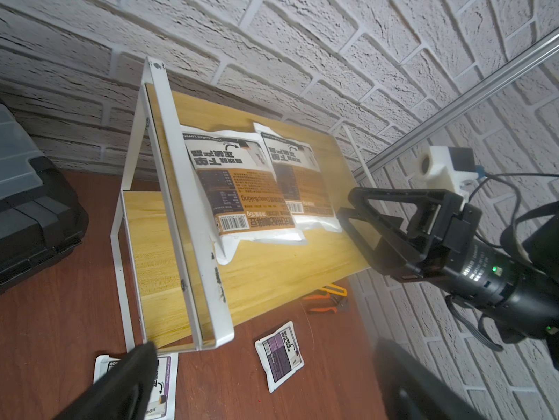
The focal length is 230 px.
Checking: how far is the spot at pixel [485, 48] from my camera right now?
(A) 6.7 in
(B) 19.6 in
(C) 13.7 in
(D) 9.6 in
B
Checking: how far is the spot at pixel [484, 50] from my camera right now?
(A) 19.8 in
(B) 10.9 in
A
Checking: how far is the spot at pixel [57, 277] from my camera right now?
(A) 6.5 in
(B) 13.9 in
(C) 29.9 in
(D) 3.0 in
B
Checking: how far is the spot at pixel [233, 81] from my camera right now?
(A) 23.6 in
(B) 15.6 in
B
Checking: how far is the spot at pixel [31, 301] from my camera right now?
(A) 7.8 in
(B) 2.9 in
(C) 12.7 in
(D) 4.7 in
C
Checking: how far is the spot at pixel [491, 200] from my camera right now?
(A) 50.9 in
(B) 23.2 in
B
